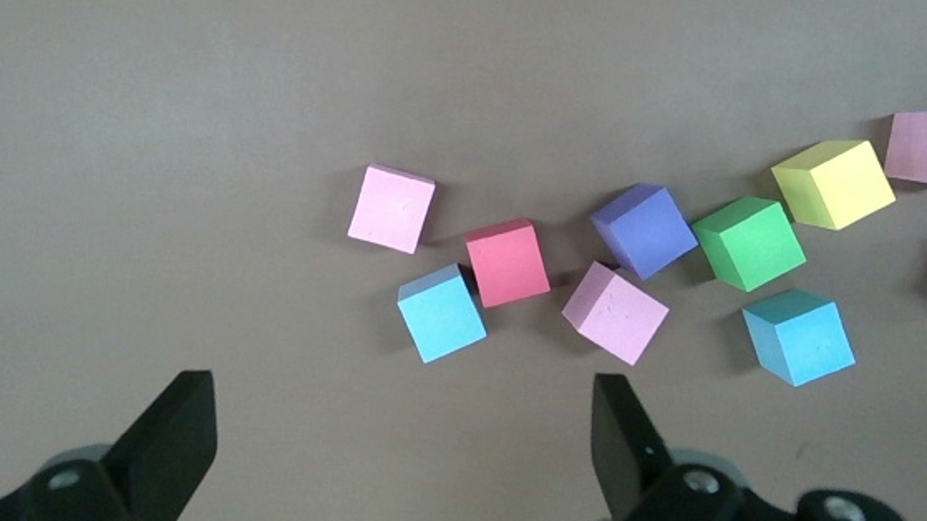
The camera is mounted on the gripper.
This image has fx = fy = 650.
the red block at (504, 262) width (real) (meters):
0.060
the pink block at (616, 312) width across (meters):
0.078
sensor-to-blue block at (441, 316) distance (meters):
0.557
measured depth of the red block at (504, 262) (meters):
0.558
